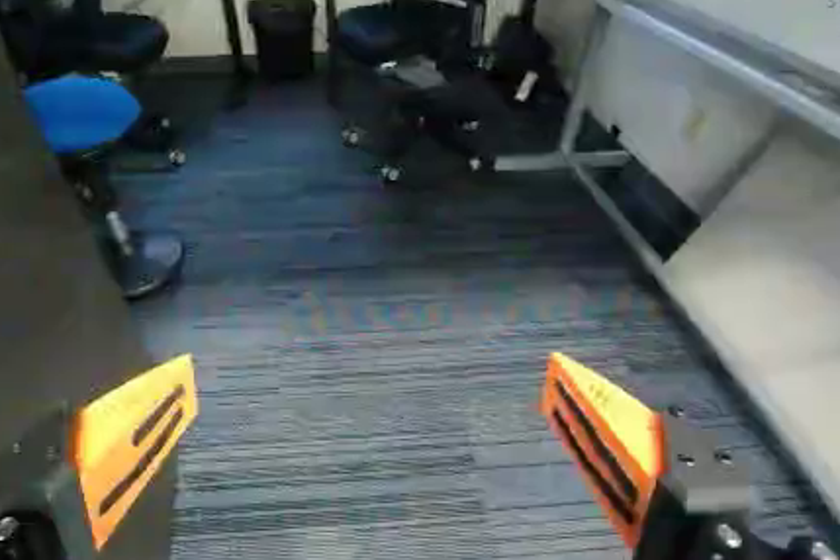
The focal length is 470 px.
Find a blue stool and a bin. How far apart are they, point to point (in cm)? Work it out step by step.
Blue stool: pixel (89, 114), depth ≈ 109.6 cm
Bin: pixel (279, 18), depth ≈ 245.9 cm
Offset across the image ≈ 95.9 cm
Depth offset = 245.9 − 109.6 = 136.3 cm
Distance = √(offset across the image² + depth offset²) = √(95.9² + 136.3²) = 166.7 cm
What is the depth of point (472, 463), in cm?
102.1
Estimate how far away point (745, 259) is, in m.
1.157
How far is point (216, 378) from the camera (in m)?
1.188
